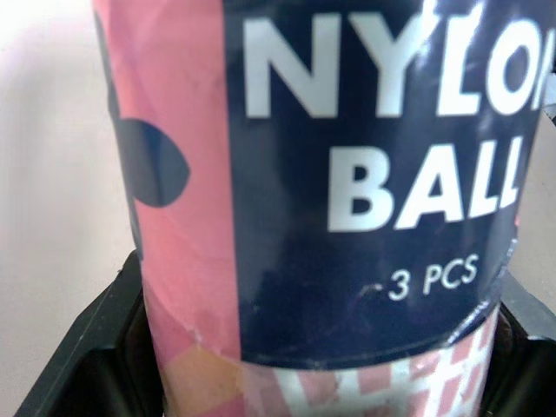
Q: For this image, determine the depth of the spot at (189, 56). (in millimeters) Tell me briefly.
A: The range from the camera to the spot at (189, 56) is 43 mm.
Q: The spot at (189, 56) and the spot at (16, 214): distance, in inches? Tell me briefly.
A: Going straight from the spot at (189, 56) to the spot at (16, 214) covers 5.3 in.
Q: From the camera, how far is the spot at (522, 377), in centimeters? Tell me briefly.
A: Looking through the camera, the spot at (522, 377) is about 5.9 cm away.
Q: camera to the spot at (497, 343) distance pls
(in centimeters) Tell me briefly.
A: The estimated depth of the spot at (497, 343) from the camera is 6.2 cm.
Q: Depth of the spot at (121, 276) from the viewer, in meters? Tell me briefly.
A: The z-distance from the camera to the spot at (121, 276) is 0.069 m.
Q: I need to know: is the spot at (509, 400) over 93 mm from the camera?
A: Nope
